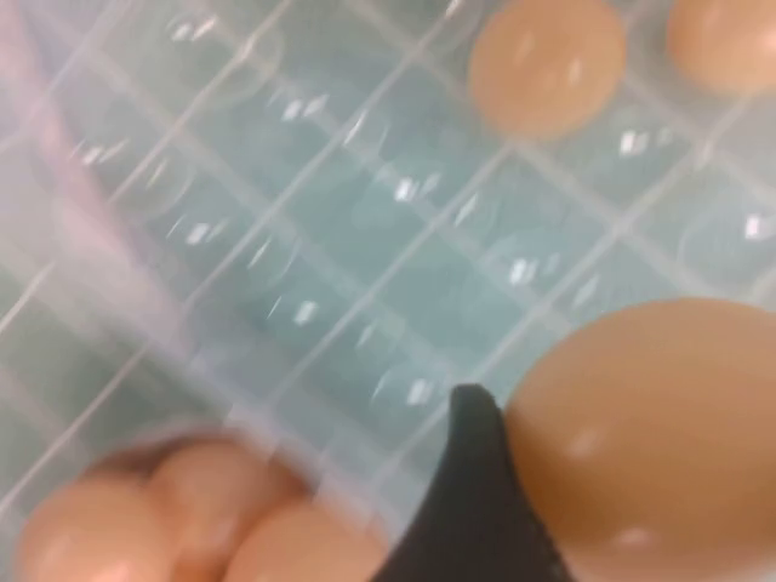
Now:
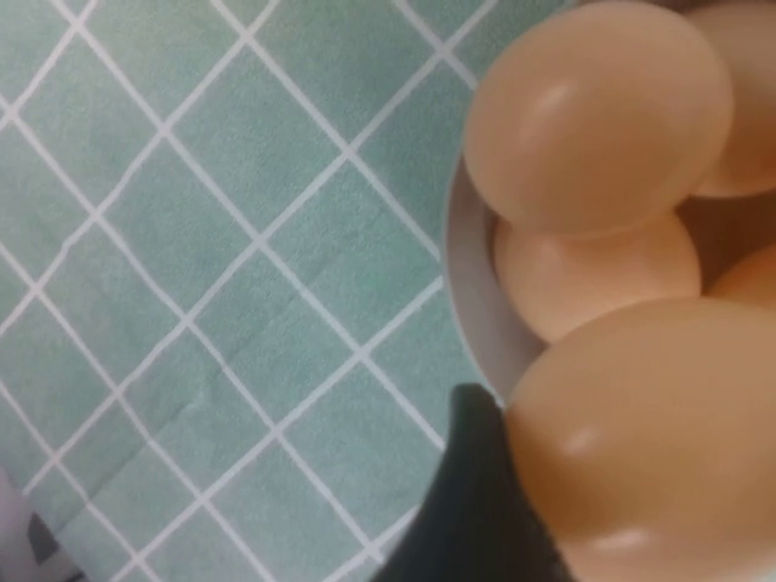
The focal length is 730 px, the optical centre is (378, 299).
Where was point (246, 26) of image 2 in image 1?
out of view
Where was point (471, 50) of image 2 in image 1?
[79, 443]
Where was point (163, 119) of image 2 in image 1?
out of view
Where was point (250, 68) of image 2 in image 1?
out of view
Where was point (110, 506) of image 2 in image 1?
out of view
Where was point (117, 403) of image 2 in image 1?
out of view
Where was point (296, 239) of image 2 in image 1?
out of view
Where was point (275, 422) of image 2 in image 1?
out of view
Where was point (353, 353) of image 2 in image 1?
out of view
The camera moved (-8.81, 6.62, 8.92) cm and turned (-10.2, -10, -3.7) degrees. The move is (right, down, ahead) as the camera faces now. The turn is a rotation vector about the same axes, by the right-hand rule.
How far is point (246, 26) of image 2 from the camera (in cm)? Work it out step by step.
Match in image 1: out of view, so can't triangulate
Depth ≈ 22.4 cm
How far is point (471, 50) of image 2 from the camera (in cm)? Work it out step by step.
Match in image 1: (79, 443)
Lens distortion: small
Corrected for the turn = (79, 443) rotated by (10.2, 10, 3.7) degrees = (219, 293)
Parallax in x = 219 - 471 = -252 px
Pixels from centre = 219 - 378 = -159 px
Depth = (focal length × move right - pixels from centre × move ahead) / parallax = (730 × (-8.81) - (-159) × 8.92) / (-252) = (-6431.3 - (-1418.28)) / (-252) = -5013.02 / (-252) = 19.9 cm
